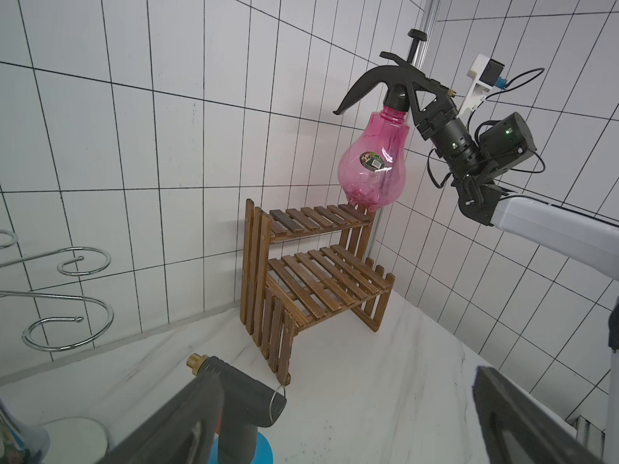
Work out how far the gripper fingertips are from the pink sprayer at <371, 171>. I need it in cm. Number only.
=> 43.3
